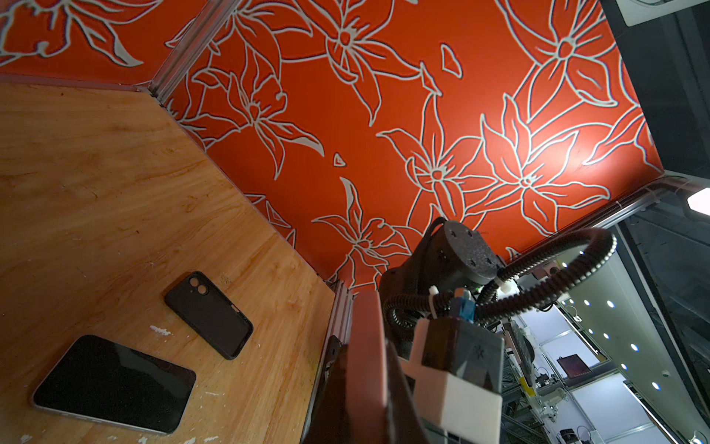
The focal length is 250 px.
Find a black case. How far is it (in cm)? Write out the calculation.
Location: (209, 313)
Edges: (178, 283), (244, 345)
Apparent span = sqrt((244 - 178)**2 + (345 - 283)**2) = 91 px
Actual span ~ 15.2 cm
Depth = focal length * actual span / apparent span = 250 * 15.2 / 91 = 41.8 cm
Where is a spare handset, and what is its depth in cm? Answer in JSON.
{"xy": [115, 384], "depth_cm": 29.5}
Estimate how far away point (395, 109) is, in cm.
66.0
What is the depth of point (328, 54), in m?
0.628
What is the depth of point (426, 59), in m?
0.614
